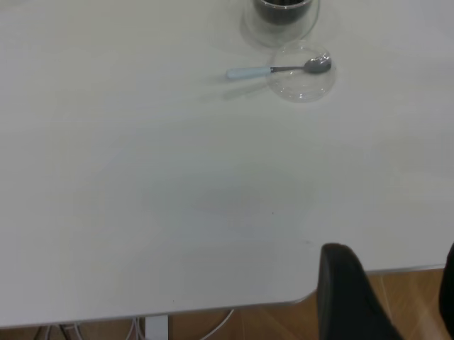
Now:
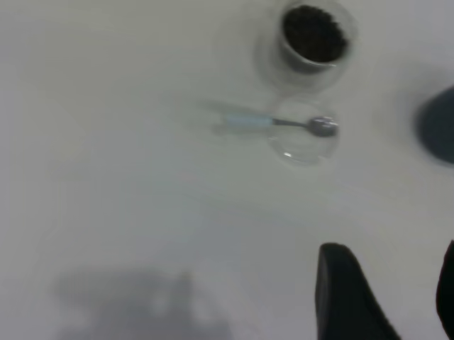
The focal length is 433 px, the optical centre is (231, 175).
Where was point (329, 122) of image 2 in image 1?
[324, 57]
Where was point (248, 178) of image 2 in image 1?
[265, 124]
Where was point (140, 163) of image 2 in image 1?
[167, 137]
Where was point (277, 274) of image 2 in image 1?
[316, 195]
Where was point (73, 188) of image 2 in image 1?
[117, 171]
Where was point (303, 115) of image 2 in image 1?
[298, 61]
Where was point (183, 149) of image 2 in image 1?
[201, 117]
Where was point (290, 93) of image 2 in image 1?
[281, 48]
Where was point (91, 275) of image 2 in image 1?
[151, 235]
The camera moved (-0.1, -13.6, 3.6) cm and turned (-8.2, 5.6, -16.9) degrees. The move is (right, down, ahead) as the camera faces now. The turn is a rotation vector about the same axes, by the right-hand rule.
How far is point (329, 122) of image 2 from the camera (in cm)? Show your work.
Match in image 1: (324, 57)
Lens distortion: small
With the camera's turn undone = (324, 57) rotated by (8.2, -5.6, 16.9) degrees = (324, 19)
Disparity in y = 19 - 122 = -103 px
Pixels from centre = 19 - 175 = -156 px
Depth = (focal length · move down - pixels from centre · move ahead) / disparity = (433 · (-13.6) - (-156) · 3.6) / (-103) = (-5888.8 - (-561.6)) / (-103) = -5327.2 / (-103) = 51.7 cm
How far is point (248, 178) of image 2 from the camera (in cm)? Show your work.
Match in image 1: (265, 124)
Lens distortion: small
With the camera's turn undone = (265, 124) rotated by (8.2, -5.6, 16.9) degrees = (246, 67)
Disparity in y = 67 - 178 = -111 px
Pixels from centre = 67 - 175 = -108 px
Depth = (focal length · move down - pixels from centre · move ahead) / disparity = (433 · (-13.6) - (-108) · 3.6) / (-111) = (-5888.8 - (-388.8)) / (-111) = -5500 / (-111) = 49.5 cm
